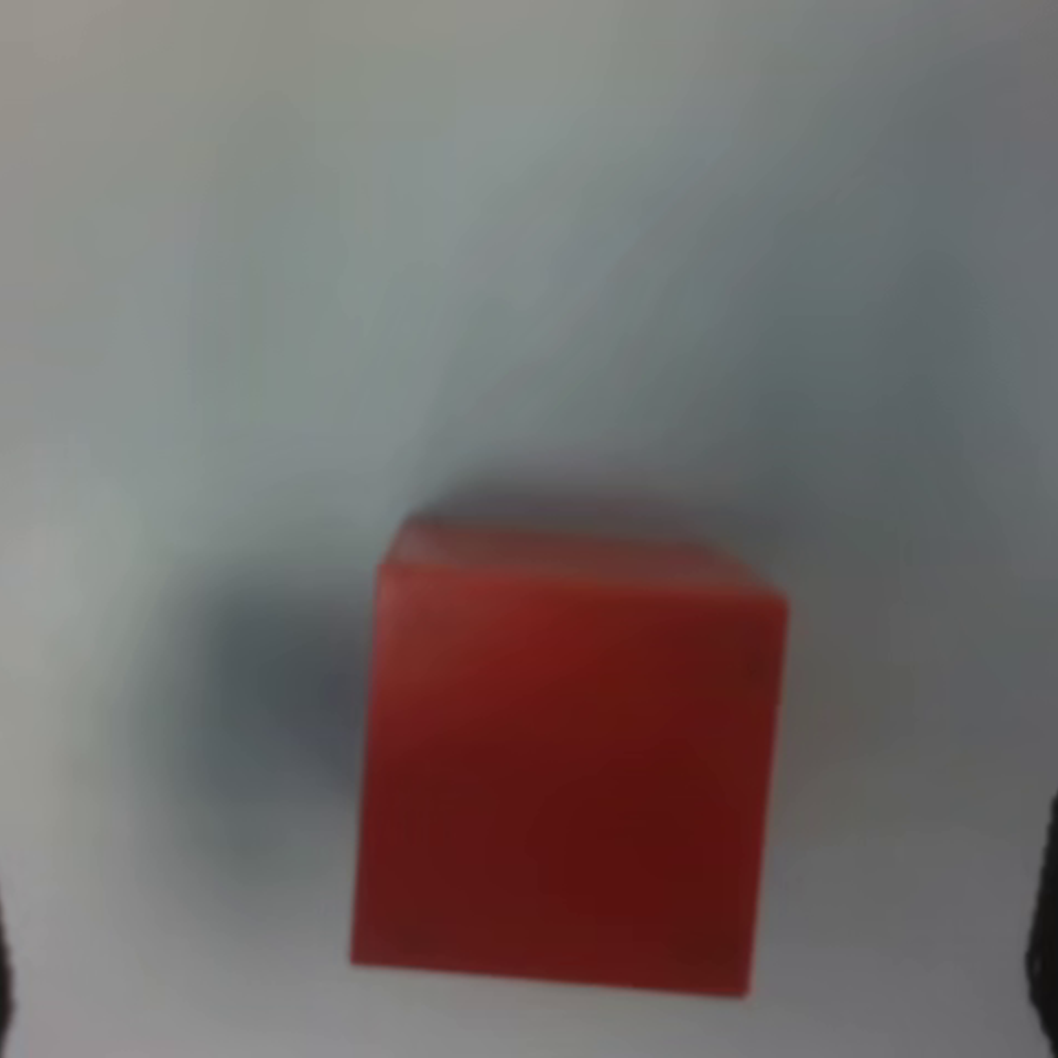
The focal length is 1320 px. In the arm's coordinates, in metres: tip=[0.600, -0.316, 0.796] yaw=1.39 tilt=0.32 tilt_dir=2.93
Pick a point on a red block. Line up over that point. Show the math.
Red block: pixel (567, 752)
Where the gripper would land: (496, 834)
Gap right in the picture ≈ 0.007 m
Gap up in the picture ≈ 0.008 m
Picture right, in the arm's axes = (cos(yaw), sin(yaw)) = (cos(1.39), sin(1.39)) = (0.180, 0.984)
Picture up, in the arm's axes = (-sin(yaw), cos(yaw)) = (-0.984, 0.180)
Move = gap right * picture right + gap up * picture up = 0.007 * (0.180, 0.984) + 0.008 * (-0.984, 0.180) = (-0.007, 0.008) m
New position = tip + move = (0.600, -0.316) + (-0.007, 0.008) = (0.593, -0.308) m
Distance to move = sqrt((-0.007)^2 + 0.008^2) = 0.011 m
Lined up before moving (within 0.02 m)? 0.011 < 0.02, so yes
